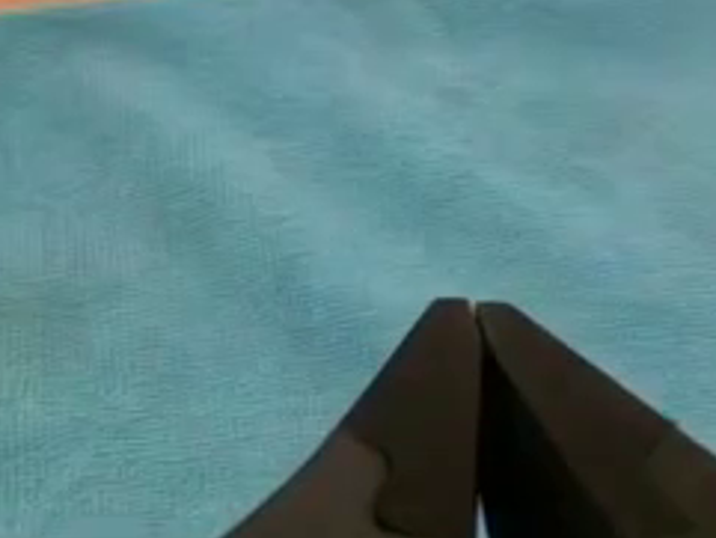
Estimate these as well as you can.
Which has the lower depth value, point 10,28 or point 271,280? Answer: point 271,280
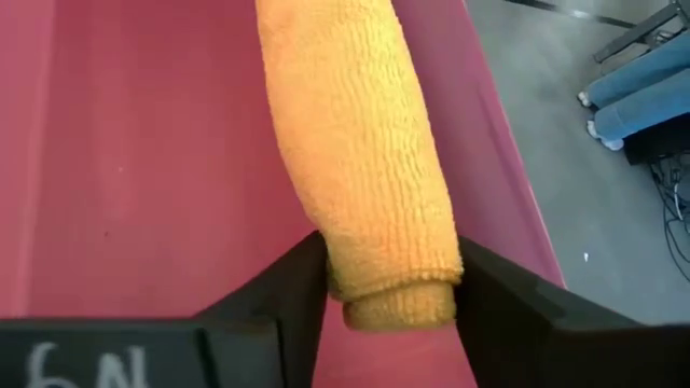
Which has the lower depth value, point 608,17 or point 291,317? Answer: point 291,317
